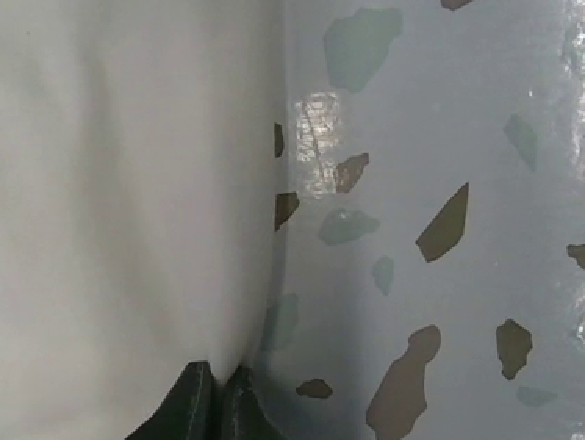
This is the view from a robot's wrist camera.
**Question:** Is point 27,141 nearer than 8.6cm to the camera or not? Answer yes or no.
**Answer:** No.

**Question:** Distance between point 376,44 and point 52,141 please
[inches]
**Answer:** 3.1in.

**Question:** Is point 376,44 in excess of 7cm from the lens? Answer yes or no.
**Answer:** Yes.

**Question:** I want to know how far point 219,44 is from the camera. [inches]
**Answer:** 5.6in.

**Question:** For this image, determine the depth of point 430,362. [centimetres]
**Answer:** 14.1cm.

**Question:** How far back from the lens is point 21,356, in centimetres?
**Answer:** 15.4cm.

